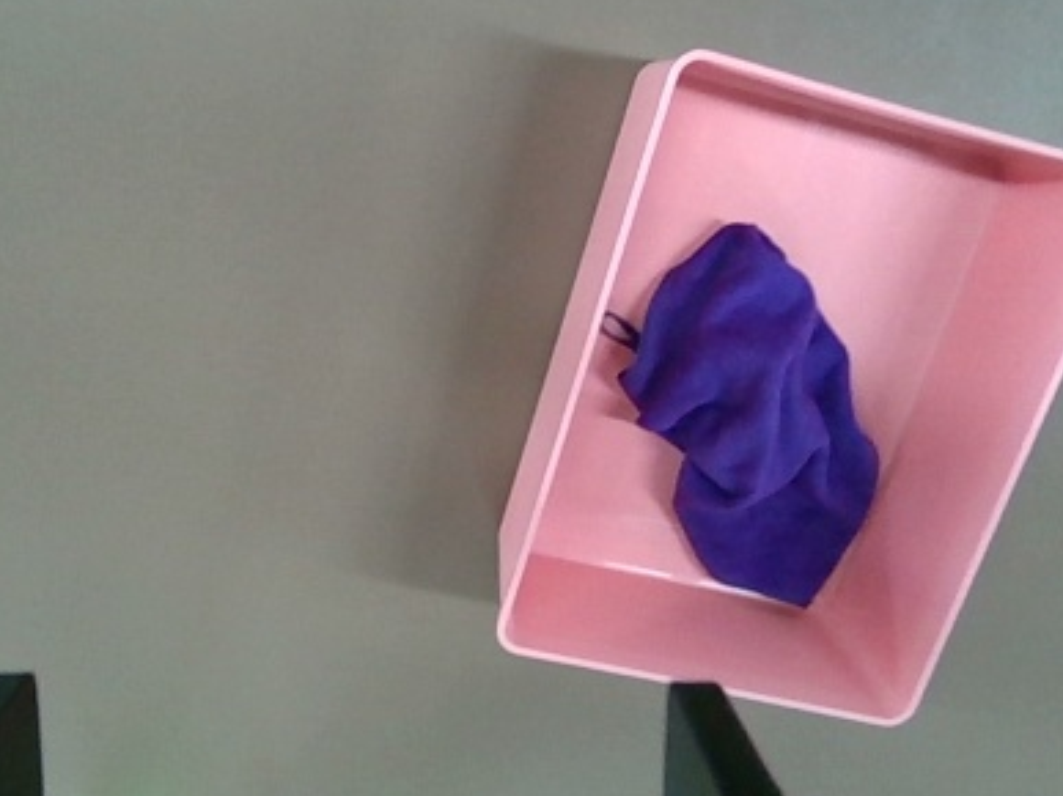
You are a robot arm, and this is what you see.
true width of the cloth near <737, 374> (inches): 4.1
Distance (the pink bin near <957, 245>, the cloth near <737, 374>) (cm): 15.6
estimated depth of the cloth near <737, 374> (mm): 591
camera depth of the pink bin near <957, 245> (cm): 61.4
